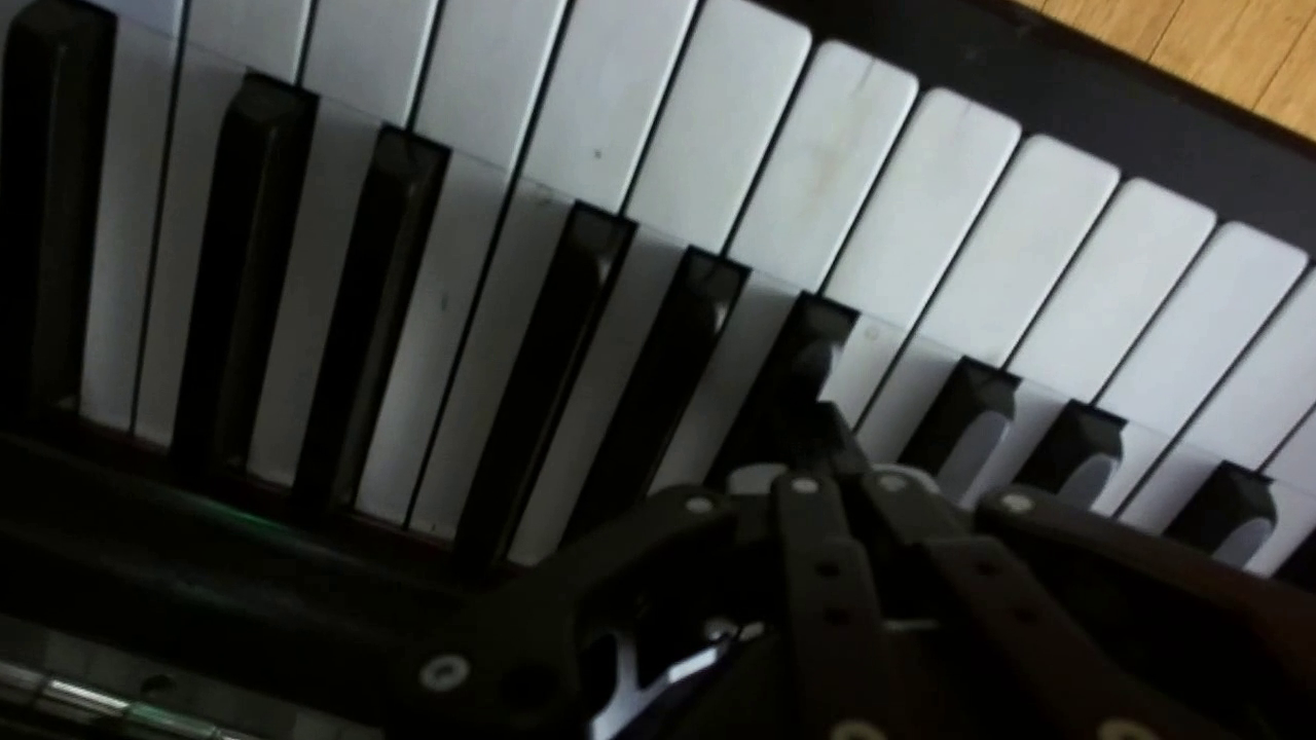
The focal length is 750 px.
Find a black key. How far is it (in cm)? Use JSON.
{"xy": [408, 165], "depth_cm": 15.7}
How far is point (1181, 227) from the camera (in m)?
0.160
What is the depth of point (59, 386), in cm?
18.1
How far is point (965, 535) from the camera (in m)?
0.106
